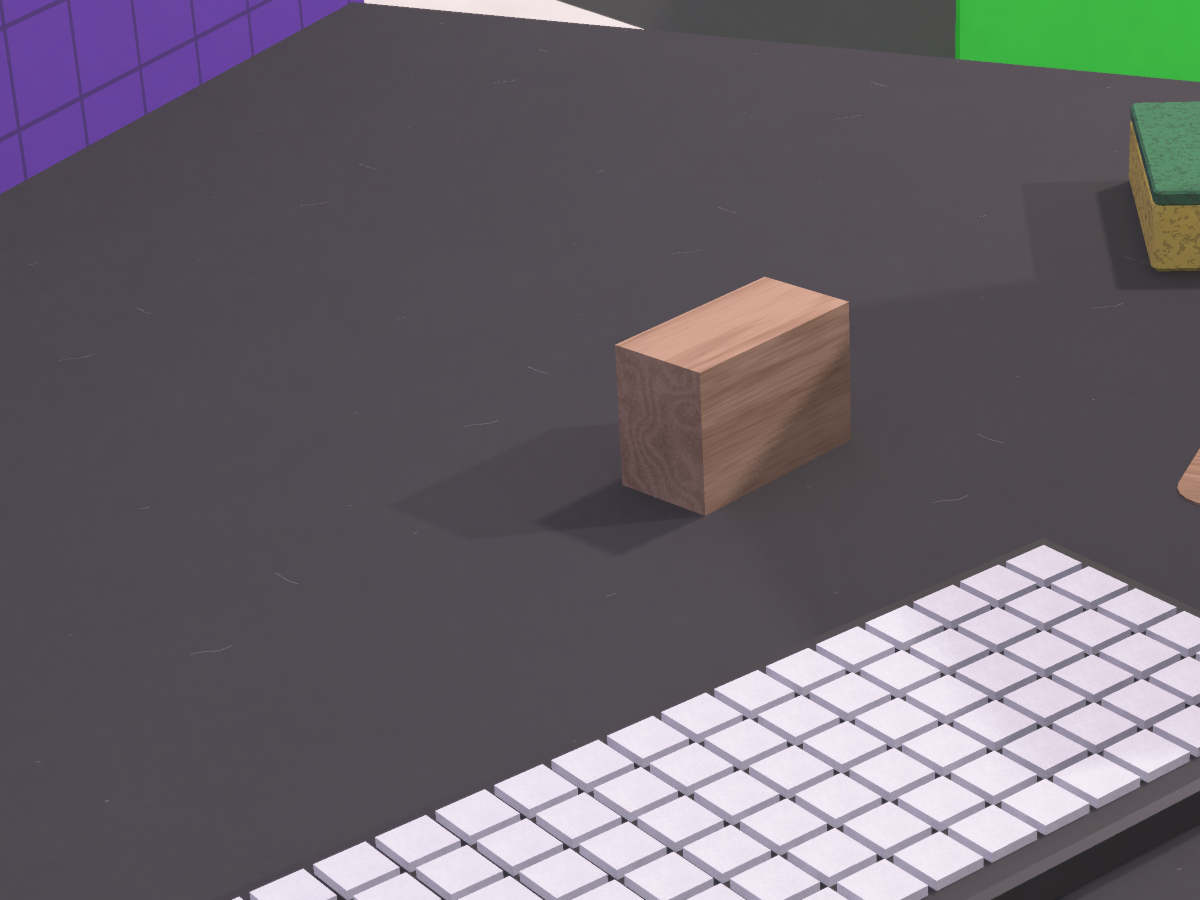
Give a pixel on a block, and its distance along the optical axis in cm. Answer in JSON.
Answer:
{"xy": [733, 394], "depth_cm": 93.5}

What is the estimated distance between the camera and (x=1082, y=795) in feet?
2.456

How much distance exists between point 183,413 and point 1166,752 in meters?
0.419

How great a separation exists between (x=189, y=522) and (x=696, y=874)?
0.297 meters

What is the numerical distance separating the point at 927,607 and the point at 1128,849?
12.1 centimetres

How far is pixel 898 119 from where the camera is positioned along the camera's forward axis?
129.2 centimetres

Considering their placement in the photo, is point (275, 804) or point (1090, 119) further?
point (1090, 119)

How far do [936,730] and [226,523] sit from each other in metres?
0.283

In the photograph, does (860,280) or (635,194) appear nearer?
(860,280)

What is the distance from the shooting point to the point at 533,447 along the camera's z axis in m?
0.996

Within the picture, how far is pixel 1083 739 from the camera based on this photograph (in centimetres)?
77.1

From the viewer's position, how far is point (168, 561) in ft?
3.055

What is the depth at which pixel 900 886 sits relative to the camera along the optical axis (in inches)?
28.05

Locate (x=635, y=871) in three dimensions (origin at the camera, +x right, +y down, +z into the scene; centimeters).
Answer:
(0.9, 10.7, 72.4)

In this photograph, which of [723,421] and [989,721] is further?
[723,421]

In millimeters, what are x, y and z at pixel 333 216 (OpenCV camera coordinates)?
(-113, -99, 1215)

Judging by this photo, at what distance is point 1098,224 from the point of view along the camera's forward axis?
1.162 meters

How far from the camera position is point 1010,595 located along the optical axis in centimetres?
84.7
